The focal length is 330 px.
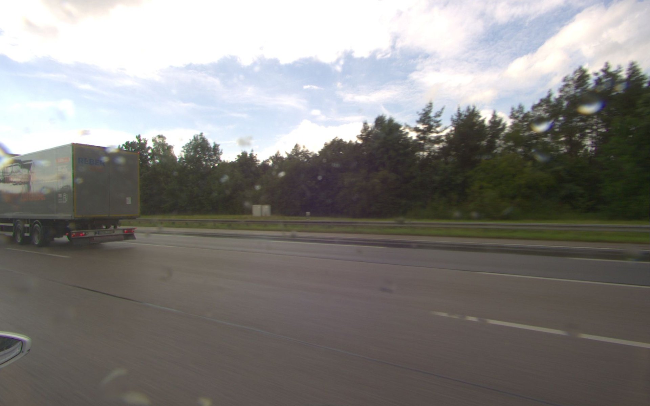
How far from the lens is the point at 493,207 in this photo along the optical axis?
27.5m

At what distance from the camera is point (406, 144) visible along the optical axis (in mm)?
33941

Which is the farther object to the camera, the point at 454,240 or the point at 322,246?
the point at 454,240

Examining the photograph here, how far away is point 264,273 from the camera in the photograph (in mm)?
7946

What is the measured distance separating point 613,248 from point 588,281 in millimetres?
8144

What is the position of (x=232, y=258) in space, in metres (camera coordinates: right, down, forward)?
(-2.86, 1.48, 10.27)

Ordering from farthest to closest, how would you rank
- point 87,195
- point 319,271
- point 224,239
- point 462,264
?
point 224,239 → point 87,195 → point 462,264 → point 319,271

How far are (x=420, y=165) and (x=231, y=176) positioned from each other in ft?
82.6

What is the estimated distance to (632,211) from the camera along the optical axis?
2458cm

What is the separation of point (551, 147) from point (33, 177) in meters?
38.0

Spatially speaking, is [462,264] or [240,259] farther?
[240,259]

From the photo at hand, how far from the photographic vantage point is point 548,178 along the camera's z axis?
29327 mm

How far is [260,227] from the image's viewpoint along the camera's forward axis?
25.9 metres

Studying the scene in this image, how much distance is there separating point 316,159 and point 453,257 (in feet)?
99.3

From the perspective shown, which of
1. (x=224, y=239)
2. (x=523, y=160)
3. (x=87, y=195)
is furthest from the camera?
(x=523, y=160)

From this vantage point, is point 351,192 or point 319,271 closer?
point 319,271

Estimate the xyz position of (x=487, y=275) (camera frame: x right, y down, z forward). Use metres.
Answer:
(3.68, 1.45, 7.54)

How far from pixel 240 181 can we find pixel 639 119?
136ft

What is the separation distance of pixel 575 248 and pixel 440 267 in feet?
24.4

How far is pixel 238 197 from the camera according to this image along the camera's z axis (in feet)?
144

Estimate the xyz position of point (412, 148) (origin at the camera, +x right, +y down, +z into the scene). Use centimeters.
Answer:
(885, -595, 3366)

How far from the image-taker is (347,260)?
9743 millimetres

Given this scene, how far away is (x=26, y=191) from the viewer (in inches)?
595
